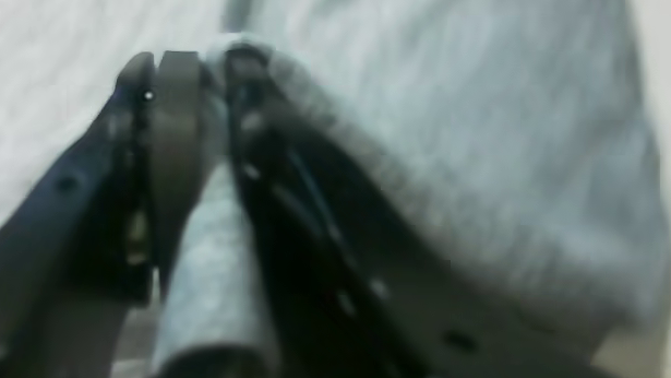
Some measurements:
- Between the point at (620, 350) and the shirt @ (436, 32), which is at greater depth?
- The shirt @ (436, 32).
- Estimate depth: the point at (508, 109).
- 19.5 cm.
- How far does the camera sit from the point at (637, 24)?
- 19.4 cm.
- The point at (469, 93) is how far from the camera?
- 19.9 cm.
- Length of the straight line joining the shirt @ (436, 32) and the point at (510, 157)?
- 5.1 cm.
